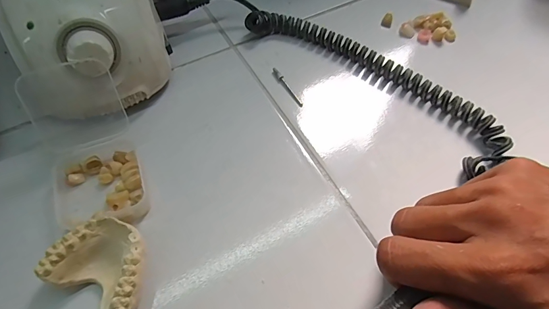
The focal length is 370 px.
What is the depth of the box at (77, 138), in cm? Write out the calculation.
Edge pixels: (75, 61), (127, 222)
Real span ≈ 11.2 cm
Span in pixels = sqrt((127 - 75)^2 + (222 - 61)^2) = 169 px
Distance from the camera = focal length * real span / span in pixels = 370 * 11.2 / 169 = 24.5 cm
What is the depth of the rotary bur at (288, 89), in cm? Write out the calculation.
Edge pixels: (273, 67), (301, 107)
Real span ≈ 4.1 cm
Span in pixels = sqrt((301 - 273)^2 + (107 - 67)^2) = 49 px
Distance from the camera = focal length * real span / span in pixels = 370 * 4.1 / 49 = 31.0 cm
